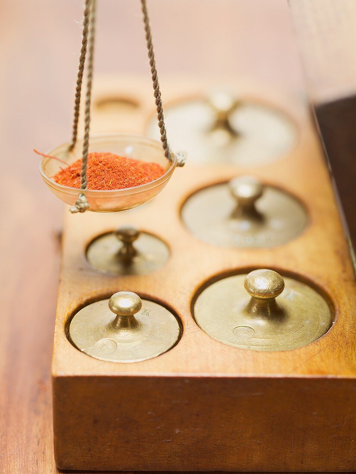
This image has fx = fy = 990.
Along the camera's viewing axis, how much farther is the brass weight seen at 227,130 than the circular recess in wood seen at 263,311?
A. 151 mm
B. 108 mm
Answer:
B
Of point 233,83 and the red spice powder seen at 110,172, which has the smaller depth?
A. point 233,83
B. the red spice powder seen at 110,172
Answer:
B
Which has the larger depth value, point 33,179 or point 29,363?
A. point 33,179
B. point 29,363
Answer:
A
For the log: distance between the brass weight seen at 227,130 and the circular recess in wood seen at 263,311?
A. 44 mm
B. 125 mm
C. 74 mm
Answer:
B
